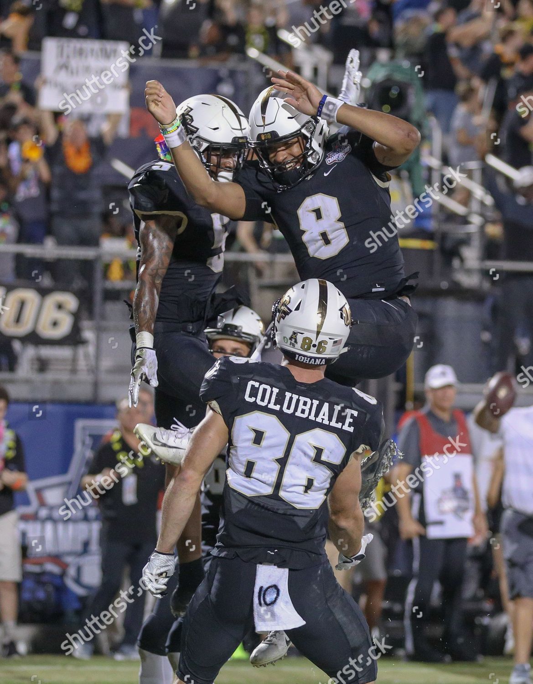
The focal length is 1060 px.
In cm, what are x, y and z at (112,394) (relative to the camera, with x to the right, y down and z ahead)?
(-144, 49, 994)

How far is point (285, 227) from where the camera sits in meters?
5.46

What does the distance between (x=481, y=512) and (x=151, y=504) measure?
3.00 metres

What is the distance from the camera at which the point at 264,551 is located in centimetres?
436

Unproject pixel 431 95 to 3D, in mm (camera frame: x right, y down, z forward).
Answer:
(1968, -2952, 12711)

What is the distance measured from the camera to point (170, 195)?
5477 millimetres

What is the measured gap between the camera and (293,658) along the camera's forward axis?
9594 millimetres

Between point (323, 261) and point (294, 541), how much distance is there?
1610 mm

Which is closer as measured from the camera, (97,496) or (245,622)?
(245,622)

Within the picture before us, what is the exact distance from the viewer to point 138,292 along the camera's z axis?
217 inches

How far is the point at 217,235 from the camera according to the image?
5.73 m

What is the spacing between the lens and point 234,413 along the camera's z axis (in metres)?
4.35

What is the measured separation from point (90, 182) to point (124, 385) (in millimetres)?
2153

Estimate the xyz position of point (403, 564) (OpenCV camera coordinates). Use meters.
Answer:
(1.28, 2.07, 9.91)

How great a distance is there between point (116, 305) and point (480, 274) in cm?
364

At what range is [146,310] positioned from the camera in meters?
5.48

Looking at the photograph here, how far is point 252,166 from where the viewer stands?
5.56m

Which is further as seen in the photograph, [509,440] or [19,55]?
[19,55]

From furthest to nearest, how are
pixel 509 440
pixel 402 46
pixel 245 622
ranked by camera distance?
1. pixel 402 46
2. pixel 509 440
3. pixel 245 622

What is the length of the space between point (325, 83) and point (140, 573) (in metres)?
5.82

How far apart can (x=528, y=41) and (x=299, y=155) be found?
8.80 meters

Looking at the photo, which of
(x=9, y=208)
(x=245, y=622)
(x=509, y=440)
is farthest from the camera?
(x=9, y=208)

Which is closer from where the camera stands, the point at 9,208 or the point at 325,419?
the point at 325,419
